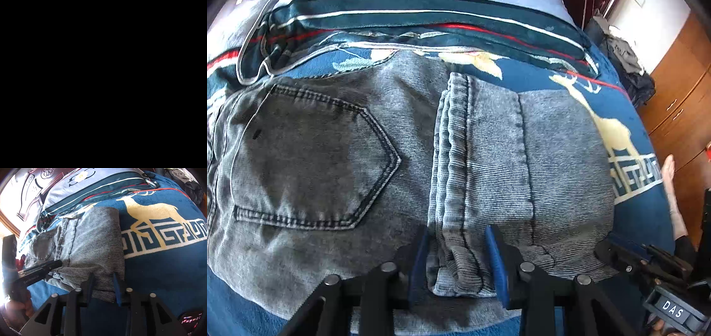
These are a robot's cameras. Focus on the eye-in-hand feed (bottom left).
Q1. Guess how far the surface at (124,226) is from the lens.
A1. 6.4 in.

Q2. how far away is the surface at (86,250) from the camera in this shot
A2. 5.6 in.

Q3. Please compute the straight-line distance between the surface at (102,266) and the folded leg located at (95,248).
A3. 1.3 in.

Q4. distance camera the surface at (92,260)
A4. 5.1 in.

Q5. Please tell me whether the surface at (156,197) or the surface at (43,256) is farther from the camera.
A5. The surface at (43,256).

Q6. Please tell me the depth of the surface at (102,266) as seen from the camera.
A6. 4.7 in.

